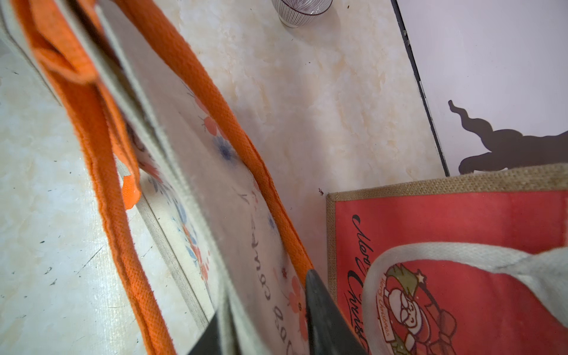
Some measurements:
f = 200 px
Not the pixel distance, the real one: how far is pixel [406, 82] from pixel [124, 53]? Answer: Roughly 513 mm in a straight line.
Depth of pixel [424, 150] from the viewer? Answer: Close to 412 mm.
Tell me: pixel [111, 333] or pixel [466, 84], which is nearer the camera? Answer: Pixel [111, 333], it seems.
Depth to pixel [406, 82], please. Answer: Looks like 431 mm.
